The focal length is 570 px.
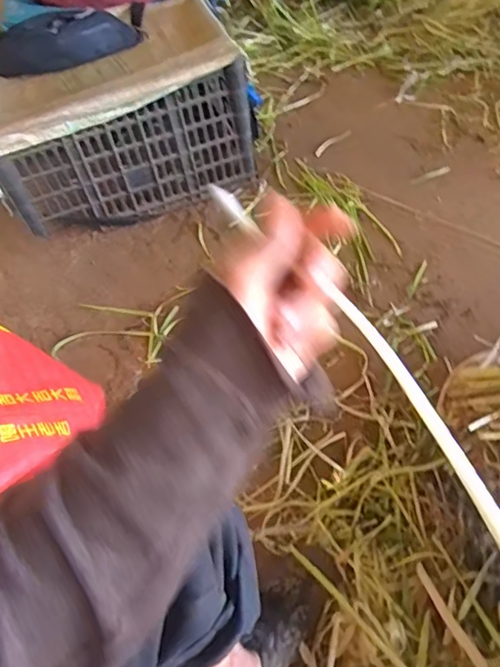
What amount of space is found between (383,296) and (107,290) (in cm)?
52.5

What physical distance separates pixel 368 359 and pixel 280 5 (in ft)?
4.18

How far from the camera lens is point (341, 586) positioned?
0.73 metres

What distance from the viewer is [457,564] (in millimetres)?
724

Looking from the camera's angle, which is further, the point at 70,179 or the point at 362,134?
the point at 362,134

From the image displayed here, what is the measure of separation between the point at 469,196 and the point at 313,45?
27.73 inches

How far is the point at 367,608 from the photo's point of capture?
690 mm

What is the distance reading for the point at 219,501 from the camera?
0.32 m

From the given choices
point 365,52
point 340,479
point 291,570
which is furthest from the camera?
point 365,52

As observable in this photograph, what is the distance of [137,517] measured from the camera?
0.984ft

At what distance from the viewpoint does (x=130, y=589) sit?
1.028ft

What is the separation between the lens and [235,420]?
296 millimetres

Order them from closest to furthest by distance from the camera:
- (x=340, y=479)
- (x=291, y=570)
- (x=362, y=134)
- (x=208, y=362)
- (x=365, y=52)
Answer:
(x=208, y=362)
(x=291, y=570)
(x=340, y=479)
(x=362, y=134)
(x=365, y=52)

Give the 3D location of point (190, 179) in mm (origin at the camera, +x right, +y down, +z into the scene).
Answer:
(-125, -324, 1185)

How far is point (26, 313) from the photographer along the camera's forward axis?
1.12 m

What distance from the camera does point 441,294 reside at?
3.367 feet

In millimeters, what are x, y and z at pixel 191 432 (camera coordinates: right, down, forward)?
(-29, 49, 288)

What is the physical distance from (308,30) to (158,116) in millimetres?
788

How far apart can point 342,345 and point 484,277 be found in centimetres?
30.5

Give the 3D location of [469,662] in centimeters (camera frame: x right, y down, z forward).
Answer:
(24.6, 36.5, 64.8)

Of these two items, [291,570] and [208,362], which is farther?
[291,570]

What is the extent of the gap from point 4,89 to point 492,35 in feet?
3.91

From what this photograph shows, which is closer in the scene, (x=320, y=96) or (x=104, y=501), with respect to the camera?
(x=104, y=501)
